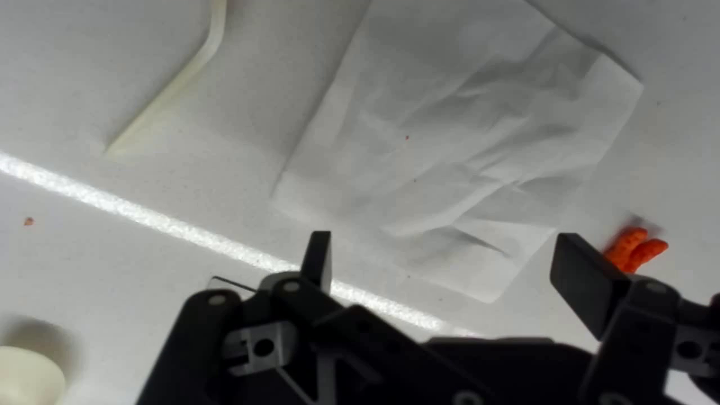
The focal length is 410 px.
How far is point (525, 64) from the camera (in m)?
0.17
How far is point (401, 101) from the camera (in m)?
0.17
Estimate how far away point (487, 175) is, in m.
0.19
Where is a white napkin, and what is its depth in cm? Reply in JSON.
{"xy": [476, 108], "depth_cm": 17.7}
